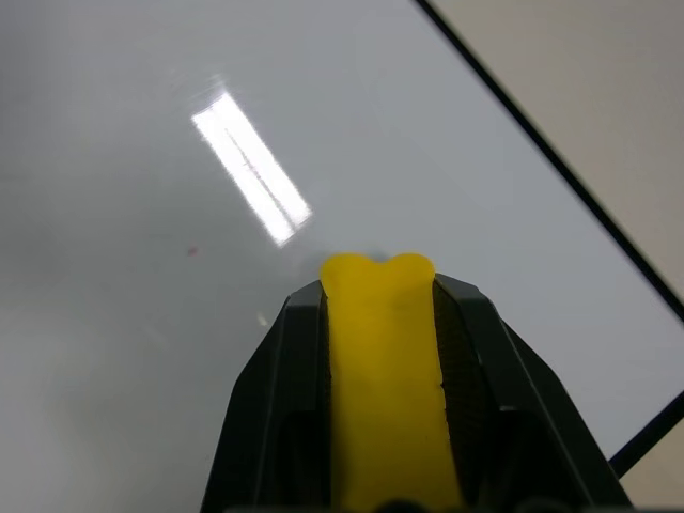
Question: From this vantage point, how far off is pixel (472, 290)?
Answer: 89 mm

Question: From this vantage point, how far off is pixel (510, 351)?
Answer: 69 mm

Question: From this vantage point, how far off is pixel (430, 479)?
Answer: 74 mm

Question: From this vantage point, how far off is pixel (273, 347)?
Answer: 72 mm

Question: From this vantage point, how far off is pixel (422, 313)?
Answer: 92 mm

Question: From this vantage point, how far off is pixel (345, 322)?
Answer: 88 mm

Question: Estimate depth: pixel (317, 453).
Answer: 63 mm

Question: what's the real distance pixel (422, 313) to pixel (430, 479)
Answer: 33 mm

